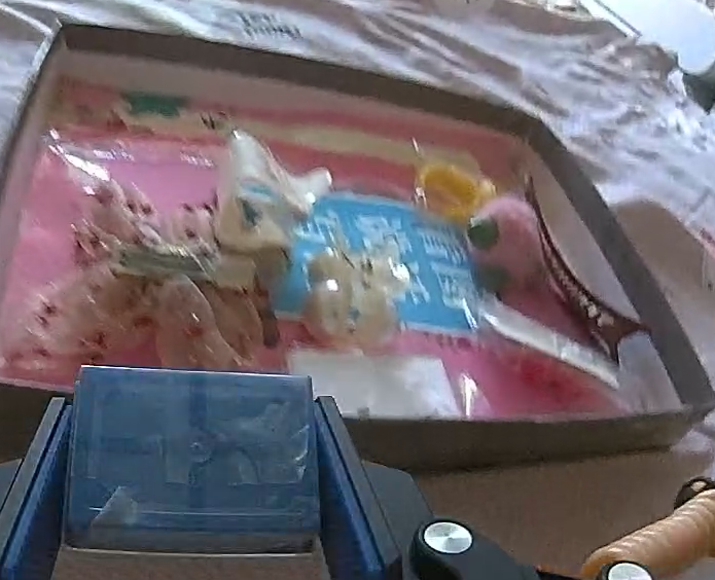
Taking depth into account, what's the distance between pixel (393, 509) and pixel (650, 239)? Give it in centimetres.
35.9 cm
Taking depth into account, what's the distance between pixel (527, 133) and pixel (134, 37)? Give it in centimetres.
25.0 cm
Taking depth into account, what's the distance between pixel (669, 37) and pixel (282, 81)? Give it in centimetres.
157.4 cm
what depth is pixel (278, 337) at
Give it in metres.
0.229 m
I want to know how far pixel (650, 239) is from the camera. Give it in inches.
15.3 in
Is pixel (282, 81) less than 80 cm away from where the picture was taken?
yes
